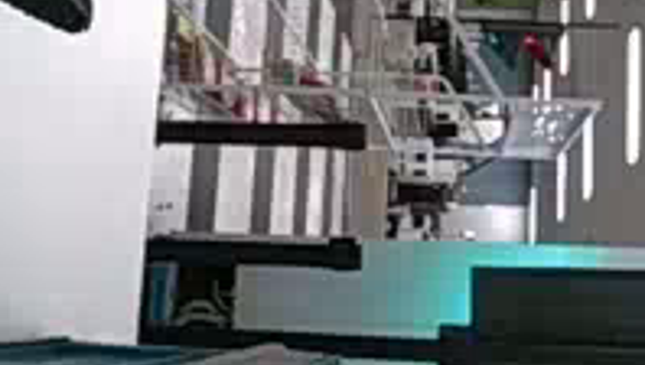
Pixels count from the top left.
**Question:** Which of pixel (558, 317) and pixel (157, 307) is at the greater distance from the camera?
**Answer:** pixel (157, 307)

**Question:** Would pixel (291, 324) be farther from the viewpoint than pixel (529, 353)?
**Answer:** yes

**Question:** does pixel (311, 311) sit further than 5.2m away from the lens
**Answer:** no

**Question:** How far does pixel (43, 343) lie from the point of view of this shot?
**Answer:** approximately 0.56m

**Question:** Give the 3D distance separating pixel (311, 311) and pixel (558, 317).
**Answer:** approximately 1.08m

**Question:** Estimate the camera's range to pixel (464, 343).
**Answer:** approximately 1.44m

